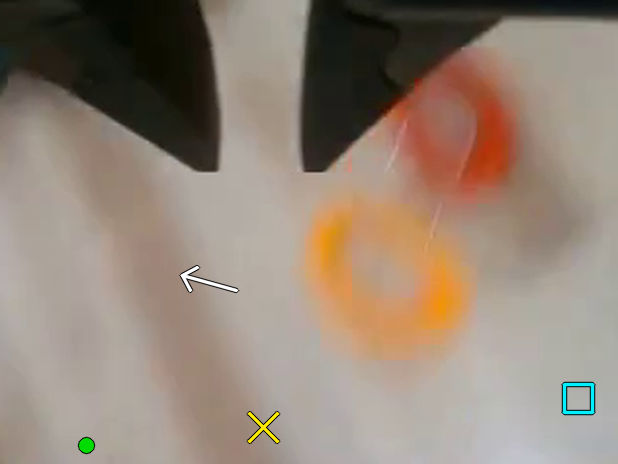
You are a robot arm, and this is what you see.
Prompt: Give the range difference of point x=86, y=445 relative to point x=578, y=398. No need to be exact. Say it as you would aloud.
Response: nine centimetres

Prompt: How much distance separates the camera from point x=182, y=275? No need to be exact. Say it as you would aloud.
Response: twenty-six centimetres

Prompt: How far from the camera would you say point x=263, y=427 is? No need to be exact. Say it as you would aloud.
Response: twenty-three centimetres

